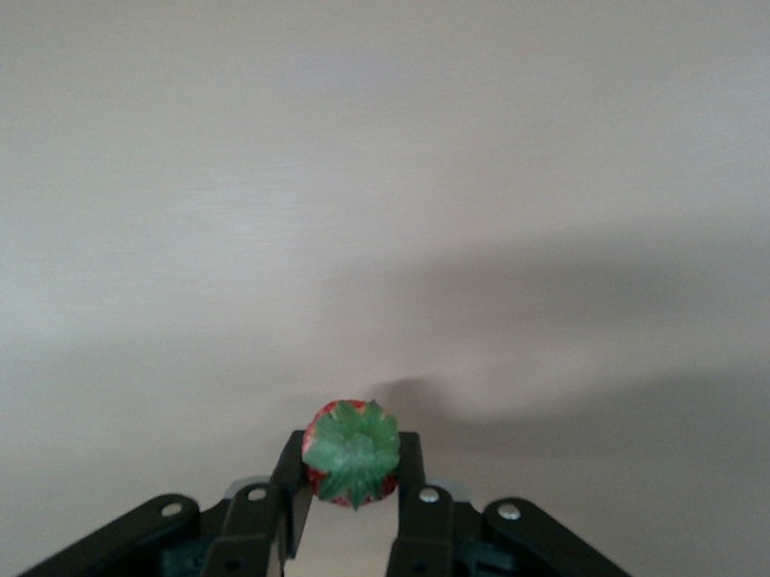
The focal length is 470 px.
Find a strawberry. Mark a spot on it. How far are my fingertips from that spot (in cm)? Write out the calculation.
Where the fingertips would meet: at (357, 459), depth ≈ 16.4 cm
Strawberry: at (351, 438), depth ≈ 12.8 cm
Ahead = object depth − fingertip depth = 12.8 − 16.4 = -3.6 cm
Right of the fingertips ≈ 0.1 cm
Down from the fingertips ≈ -1.9 cm
Total distance = √(ahead² + right² + down²) = √((-3.6)² + 0.1² + (-1.9)²) = 4.1 cm
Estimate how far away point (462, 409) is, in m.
0.177
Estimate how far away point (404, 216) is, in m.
0.172
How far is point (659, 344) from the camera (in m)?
0.165
